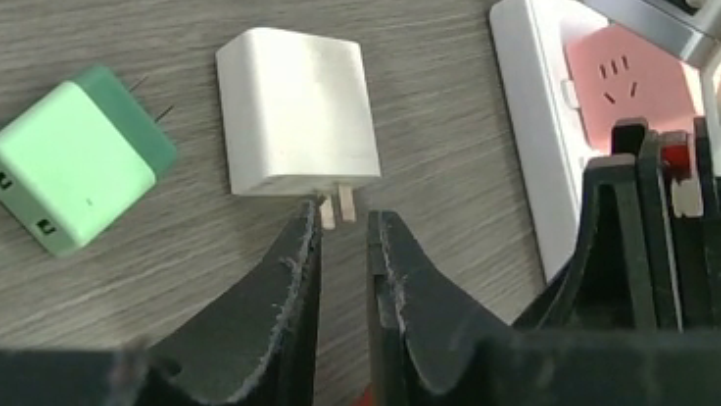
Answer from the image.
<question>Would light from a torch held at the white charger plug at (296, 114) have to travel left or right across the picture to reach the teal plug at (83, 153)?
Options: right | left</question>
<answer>left</answer>
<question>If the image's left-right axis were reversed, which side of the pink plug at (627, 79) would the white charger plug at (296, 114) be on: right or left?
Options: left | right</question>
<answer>right</answer>
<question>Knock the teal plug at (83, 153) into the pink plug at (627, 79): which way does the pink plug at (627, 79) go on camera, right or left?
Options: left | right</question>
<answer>right</answer>
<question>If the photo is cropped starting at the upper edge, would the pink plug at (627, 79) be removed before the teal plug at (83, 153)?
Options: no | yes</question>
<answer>yes</answer>
